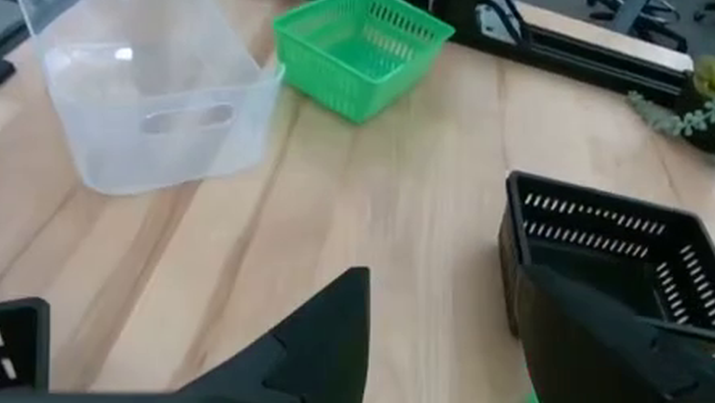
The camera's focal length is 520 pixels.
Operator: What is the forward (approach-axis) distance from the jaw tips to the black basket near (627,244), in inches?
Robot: roughly 10.6 inches
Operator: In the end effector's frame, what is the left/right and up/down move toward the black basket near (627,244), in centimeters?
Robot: 17.1 centimeters right, 12.1 centimeters down
